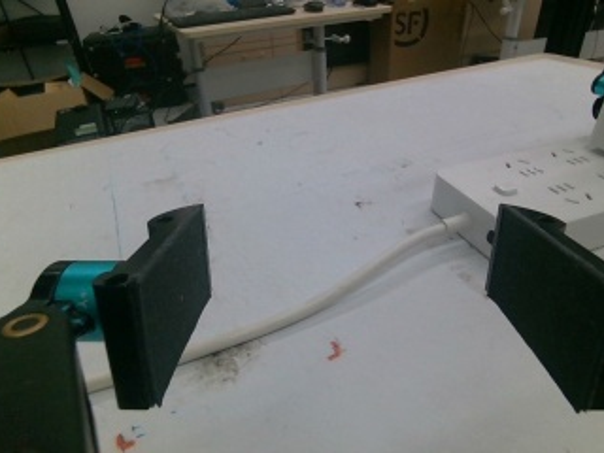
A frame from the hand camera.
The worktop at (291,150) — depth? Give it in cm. 40.4 cm
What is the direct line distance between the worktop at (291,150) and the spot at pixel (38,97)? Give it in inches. 86.1 in
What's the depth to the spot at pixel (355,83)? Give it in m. 2.801 m
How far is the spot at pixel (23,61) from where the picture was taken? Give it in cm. 260.7 cm
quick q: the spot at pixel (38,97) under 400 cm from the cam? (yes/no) yes
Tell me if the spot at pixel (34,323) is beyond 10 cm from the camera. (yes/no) no
